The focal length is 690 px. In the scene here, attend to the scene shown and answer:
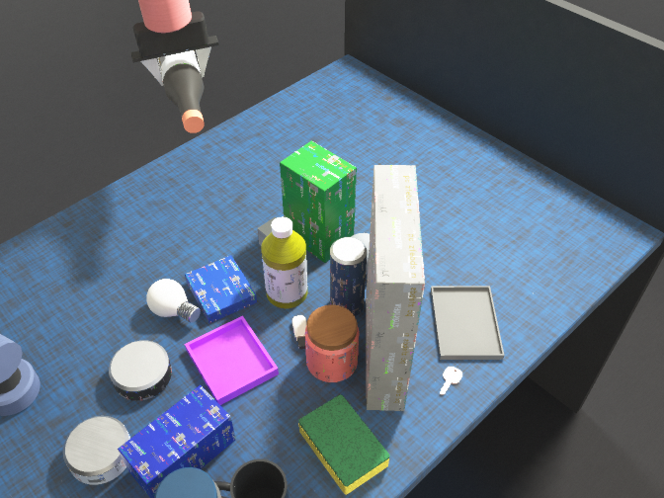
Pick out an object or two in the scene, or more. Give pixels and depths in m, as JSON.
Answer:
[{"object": "tray", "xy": [231, 360], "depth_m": 1.014}, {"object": "sponge", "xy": [344, 444], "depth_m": 0.896}, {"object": "can", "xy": [96, 450], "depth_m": 0.884}]

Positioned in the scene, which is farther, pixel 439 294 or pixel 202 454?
pixel 439 294

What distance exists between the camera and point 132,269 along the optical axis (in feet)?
3.721

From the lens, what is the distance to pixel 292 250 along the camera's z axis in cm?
99.9

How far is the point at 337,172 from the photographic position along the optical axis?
1047 millimetres

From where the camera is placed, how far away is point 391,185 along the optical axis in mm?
857

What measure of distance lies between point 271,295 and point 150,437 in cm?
29.8

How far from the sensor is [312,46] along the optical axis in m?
2.683

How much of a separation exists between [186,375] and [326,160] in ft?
1.269

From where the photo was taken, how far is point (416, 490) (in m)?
1.509

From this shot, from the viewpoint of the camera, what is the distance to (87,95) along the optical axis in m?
2.478

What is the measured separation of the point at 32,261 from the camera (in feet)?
3.758

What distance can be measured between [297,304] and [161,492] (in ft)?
1.347

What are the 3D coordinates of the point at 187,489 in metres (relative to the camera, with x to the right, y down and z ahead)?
(-0.156, 0.259, 0.736)

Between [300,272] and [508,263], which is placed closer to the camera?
[300,272]

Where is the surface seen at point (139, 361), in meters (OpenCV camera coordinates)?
(-0.274, 0.160, 0.974)

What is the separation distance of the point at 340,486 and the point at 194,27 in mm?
673

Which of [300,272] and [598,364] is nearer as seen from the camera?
[300,272]
